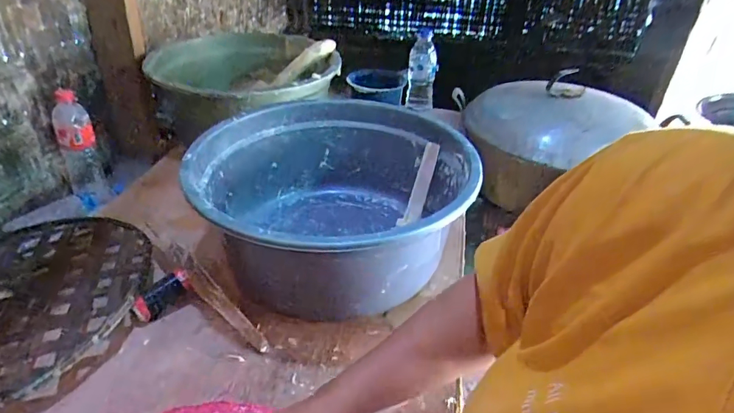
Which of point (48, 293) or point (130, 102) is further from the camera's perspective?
point (130, 102)

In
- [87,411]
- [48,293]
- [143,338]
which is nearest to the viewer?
[87,411]

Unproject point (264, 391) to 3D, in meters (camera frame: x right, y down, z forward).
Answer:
(-0.122, 0.221, 0.547)

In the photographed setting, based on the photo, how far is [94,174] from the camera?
101.2cm

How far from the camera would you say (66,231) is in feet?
2.56

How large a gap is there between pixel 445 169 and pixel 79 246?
0.60 metres

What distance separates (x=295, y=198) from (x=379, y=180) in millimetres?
166

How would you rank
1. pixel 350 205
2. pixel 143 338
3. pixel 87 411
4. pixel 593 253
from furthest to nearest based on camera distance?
pixel 350 205 → pixel 143 338 → pixel 87 411 → pixel 593 253

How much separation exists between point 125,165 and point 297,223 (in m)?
0.52

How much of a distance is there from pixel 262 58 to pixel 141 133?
13.84 inches

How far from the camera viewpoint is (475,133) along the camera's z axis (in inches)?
39.67

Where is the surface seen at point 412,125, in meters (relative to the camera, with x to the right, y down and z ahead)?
(0.080, -0.142, 0.811)

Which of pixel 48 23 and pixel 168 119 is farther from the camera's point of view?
pixel 168 119

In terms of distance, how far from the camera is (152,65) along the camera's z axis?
109.9 cm

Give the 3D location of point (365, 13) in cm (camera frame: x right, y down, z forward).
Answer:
(-0.7, -91.5, 217.5)

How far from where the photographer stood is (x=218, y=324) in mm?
624

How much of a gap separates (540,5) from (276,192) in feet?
5.88

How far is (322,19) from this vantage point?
7.373ft

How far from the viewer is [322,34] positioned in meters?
2.35

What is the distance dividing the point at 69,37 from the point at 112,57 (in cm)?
9.3

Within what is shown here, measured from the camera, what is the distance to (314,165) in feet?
2.90

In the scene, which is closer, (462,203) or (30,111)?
(462,203)

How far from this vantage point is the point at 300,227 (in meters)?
0.80
